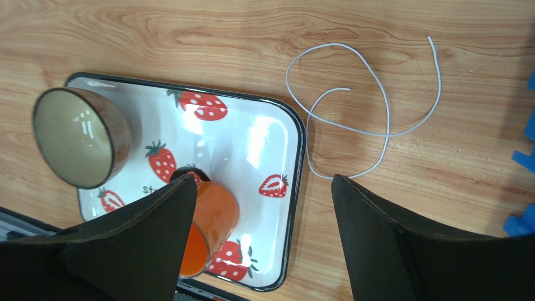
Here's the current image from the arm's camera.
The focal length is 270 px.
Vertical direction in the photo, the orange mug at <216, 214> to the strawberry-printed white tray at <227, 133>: up.
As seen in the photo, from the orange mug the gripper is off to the right.
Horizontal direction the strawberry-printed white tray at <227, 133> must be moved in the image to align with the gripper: right.
